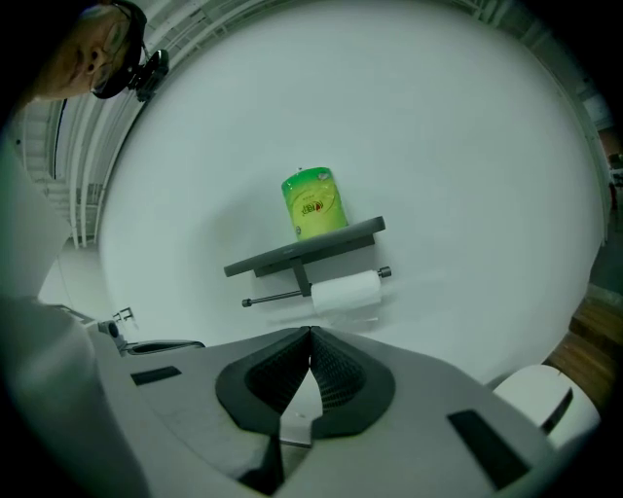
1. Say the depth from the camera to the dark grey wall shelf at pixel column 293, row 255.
It's about 0.221 meters away.
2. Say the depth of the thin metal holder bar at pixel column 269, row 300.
It's about 0.265 meters away.
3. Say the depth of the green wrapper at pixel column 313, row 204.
It's about 0.209 meters away.
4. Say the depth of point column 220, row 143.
It's about 0.328 meters away.
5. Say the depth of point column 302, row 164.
It's about 0.292 meters away.
